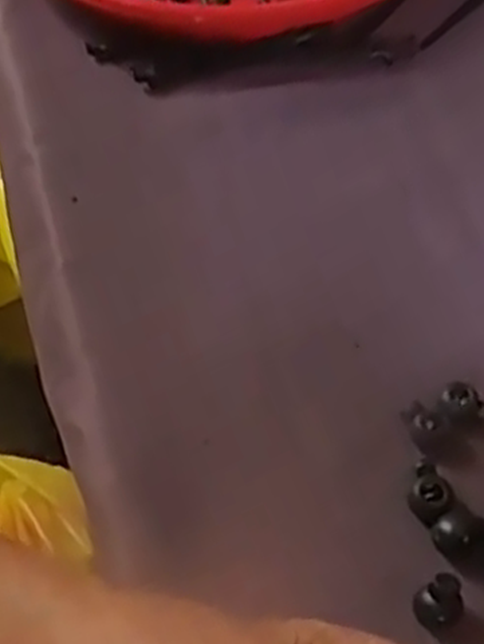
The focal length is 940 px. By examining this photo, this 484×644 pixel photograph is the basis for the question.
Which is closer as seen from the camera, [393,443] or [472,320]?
[393,443]

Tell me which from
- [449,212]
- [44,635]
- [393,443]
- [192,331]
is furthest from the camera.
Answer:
[449,212]

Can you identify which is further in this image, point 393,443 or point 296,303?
point 296,303

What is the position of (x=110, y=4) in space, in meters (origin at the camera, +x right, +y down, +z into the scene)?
(-0.062, -0.151, 0.446)

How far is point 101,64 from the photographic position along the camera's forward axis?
47.3cm

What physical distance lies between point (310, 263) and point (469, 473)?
11.3 cm

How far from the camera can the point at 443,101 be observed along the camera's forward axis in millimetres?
467

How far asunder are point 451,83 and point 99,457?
0.27 metres

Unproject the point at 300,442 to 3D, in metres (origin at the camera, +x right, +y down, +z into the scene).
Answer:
(0.022, 0.045, 0.352)

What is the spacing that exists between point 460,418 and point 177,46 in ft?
0.77

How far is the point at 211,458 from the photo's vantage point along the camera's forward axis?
1.153ft

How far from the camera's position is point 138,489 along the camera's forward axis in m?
0.34

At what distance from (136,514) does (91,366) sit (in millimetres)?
67

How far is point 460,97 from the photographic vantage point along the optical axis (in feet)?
1.54

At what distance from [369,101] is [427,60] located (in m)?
0.05

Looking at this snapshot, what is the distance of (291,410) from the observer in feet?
1.19

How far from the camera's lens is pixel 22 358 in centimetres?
81.0

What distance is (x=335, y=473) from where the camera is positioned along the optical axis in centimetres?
34.3

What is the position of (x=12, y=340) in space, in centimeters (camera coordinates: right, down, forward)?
(-19.7, 1.6, 79.8)

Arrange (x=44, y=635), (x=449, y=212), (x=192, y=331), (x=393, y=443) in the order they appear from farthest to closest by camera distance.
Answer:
1. (x=449, y=212)
2. (x=192, y=331)
3. (x=393, y=443)
4. (x=44, y=635)

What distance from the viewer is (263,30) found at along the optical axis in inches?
18.43

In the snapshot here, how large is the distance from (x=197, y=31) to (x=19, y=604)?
12.09 inches

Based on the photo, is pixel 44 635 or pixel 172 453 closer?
pixel 44 635
